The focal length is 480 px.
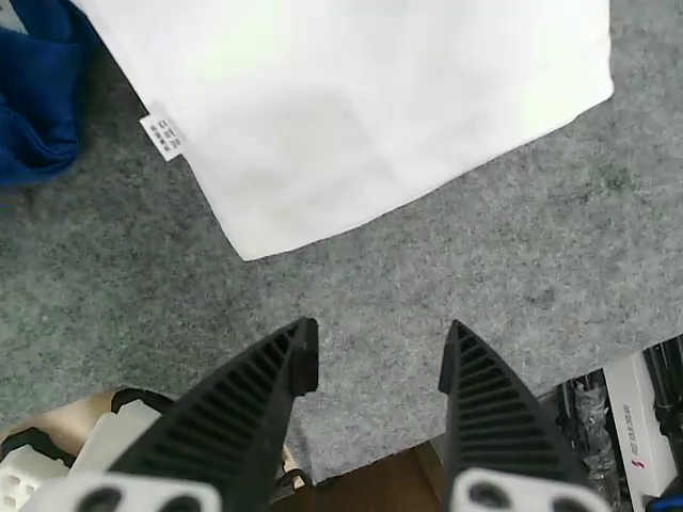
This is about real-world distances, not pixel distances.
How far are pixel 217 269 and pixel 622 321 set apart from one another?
0.214m

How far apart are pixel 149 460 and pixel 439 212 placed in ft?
0.590

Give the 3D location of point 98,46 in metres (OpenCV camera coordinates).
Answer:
(-0.103, -0.086, 0.198)

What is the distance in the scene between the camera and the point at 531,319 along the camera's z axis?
0.256 m

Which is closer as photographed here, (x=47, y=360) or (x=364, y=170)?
(x=364, y=170)

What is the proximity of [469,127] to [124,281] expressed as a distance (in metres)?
0.162

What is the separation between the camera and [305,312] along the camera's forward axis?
9.10 inches

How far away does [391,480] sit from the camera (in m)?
0.379

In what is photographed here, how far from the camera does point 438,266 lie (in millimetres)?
240

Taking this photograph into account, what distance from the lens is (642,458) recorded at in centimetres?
90.1

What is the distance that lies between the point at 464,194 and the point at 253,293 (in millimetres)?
112

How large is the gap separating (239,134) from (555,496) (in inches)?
5.25

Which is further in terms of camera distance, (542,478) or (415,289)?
(415,289)

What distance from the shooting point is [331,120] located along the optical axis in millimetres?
157

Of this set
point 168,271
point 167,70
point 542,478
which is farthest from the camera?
point 168,271

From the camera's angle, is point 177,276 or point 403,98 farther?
point 177,276

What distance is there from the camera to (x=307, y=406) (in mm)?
242

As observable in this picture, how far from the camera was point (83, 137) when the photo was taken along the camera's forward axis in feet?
0.666

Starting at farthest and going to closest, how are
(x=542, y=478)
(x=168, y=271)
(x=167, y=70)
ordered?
(x=168, y=271)
(x=167, y=70)
(x=542, y=478)

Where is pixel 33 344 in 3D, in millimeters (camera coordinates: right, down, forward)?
(-143, 40, 218)

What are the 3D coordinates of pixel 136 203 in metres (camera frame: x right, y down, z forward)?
(-0.094, -0.023, 0.211)

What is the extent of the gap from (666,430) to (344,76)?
985mm

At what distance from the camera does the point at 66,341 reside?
220 millimetres
